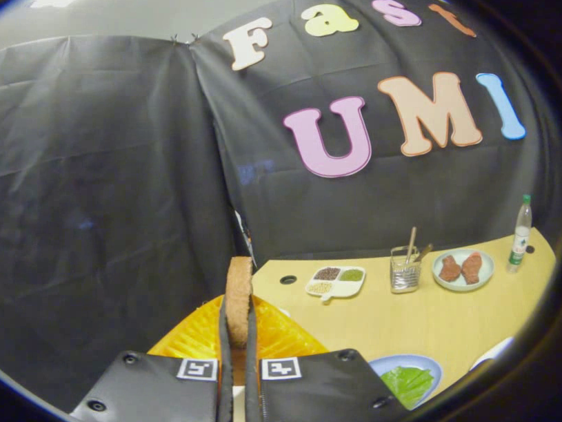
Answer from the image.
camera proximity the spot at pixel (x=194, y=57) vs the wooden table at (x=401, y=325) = wooden table at (x=401, y=325)
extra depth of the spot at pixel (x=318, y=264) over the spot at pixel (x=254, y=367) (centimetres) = 71
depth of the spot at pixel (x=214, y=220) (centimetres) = 90
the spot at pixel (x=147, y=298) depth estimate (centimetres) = 57
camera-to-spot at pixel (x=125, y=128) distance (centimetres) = 60
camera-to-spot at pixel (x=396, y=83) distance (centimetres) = 63
